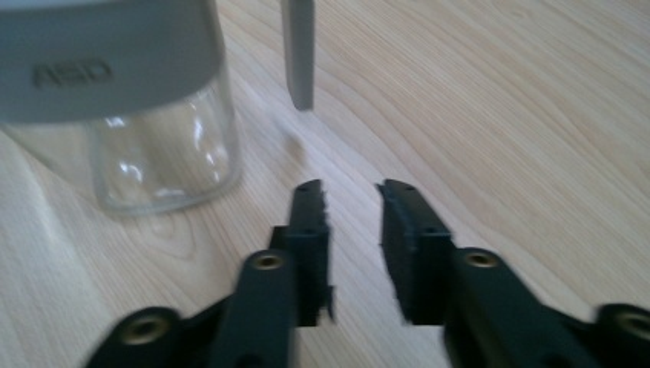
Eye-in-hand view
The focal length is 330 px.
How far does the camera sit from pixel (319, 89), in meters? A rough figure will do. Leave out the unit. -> 0.20
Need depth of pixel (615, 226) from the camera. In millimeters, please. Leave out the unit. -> 181
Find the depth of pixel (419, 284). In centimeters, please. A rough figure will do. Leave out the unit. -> 8
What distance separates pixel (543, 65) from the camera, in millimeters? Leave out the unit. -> 240
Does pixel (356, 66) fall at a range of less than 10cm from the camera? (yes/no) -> no
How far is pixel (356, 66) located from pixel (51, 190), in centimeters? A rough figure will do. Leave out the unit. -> 18
